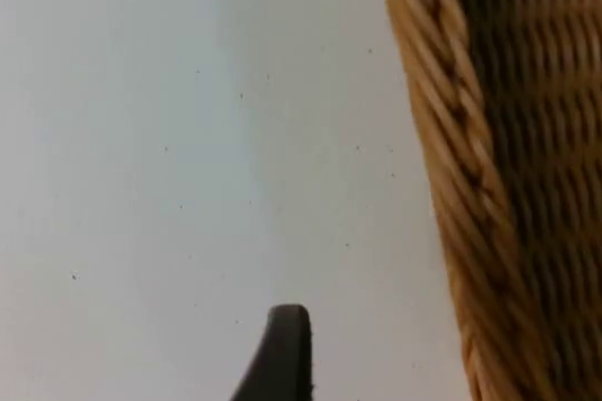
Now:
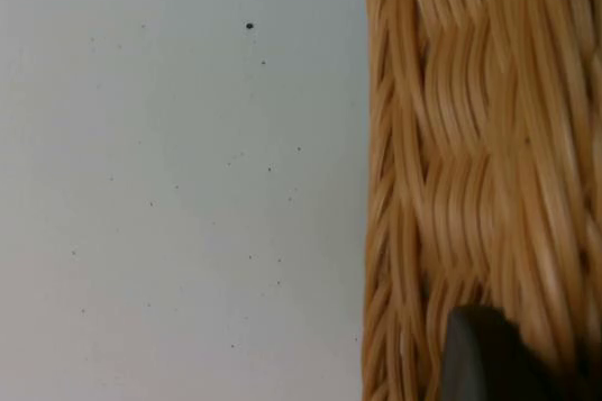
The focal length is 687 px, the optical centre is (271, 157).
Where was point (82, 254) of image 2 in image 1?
[178, 147]
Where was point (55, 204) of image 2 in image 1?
[146, 97]
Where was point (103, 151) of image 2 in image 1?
[190, 39]
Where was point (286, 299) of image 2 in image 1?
[408, 190]
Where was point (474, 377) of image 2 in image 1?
on the gripper
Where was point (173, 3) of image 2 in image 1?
out of view
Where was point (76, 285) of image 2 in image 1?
[175, 180]
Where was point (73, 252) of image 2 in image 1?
[168, 145]
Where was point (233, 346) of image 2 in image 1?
[350, 242]
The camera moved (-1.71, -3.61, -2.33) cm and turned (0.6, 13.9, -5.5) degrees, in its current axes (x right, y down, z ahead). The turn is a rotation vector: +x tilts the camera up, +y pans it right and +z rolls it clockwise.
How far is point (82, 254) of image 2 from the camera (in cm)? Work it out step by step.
In image 1: (178, 147)
Lens distortion: small
Without the rotation = (178, 147) rotated by (-0.6, -13.9, 5.5) degrees = (0, 136)
Shift in y = 136 − 254 = -118 px
Pixels from centre = 136 − 157 = -21 px
Depth = (focal length × move down − pixels from centre × move ahead) ÷ shift = (687 × (-3.61) − (-21) × (-2.33)) ÷ (-118) = (-2480.07 − 48.93) ÷ (-118) = -2529 ÷ (-118) = 21.4 cm
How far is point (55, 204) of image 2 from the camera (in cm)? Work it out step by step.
In image 1: (146, 97)
Lens distortion: small
Without the rotation = (146, 97) rotated by (-0.6, -13.9, 5.5) degrees = (-31, 79)
Shift in y = 79 − 204 = -125 px
Pixels from centre = 79 − 157 = -78 px
Depth = (focal length × move down − pixels from centre × move ahead) ÷ shift = (687 × (-3.61) − (-78) × (-2.33)) ÷ (-125) = (-2480.07 − 181.74) ÷ (-125) = -2661.81 ÷ (-125) = 21.3 cm
